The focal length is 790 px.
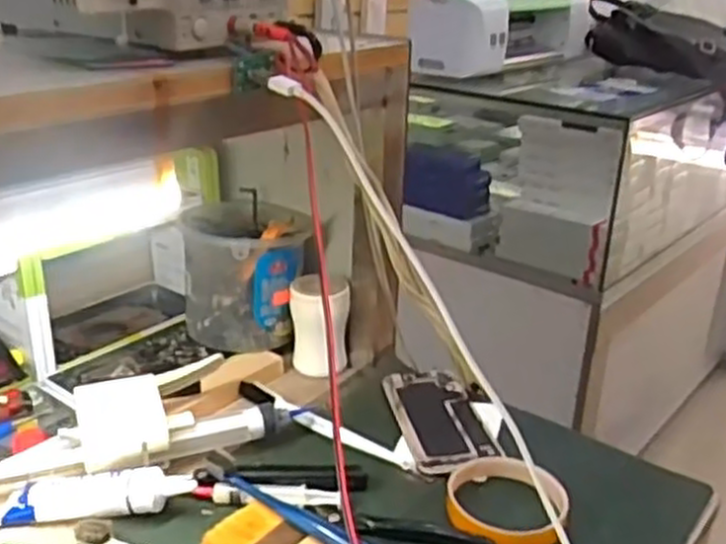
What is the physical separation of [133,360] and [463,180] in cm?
80.0

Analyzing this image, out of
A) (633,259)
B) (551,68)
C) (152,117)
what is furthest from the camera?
(551,68)

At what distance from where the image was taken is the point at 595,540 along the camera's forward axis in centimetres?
54.6

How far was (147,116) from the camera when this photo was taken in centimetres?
46.3

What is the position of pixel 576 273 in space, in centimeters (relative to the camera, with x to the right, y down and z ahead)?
(33.6, 0.3, 126.1)

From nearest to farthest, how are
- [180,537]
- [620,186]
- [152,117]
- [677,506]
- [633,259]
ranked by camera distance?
[152,117]
[180,537]
[677,506]
[620,186]
[633,259]

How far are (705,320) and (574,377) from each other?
46.50 inches

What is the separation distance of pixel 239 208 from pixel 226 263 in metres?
0.10

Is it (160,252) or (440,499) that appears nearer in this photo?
(440,499)

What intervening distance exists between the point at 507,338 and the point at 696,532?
682 millimetres

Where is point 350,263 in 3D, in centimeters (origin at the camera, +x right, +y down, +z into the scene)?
(-1.2, -0.8, 71.9)

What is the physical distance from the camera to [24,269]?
646 mm

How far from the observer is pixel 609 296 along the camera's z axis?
1.27 metres

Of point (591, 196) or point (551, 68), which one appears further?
point (551, 68)

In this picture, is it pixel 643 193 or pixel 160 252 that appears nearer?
pixel 160 252

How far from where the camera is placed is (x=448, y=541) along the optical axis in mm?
534

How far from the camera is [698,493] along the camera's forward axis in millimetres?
585

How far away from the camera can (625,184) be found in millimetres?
1212

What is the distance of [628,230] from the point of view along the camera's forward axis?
1.25 m

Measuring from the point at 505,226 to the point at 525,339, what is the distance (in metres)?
0.21

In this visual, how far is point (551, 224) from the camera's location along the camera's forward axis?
4.208 feet

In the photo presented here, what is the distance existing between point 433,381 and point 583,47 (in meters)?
1.11

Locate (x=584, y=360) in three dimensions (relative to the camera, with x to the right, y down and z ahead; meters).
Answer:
(0.351, 0.141, 1.272)
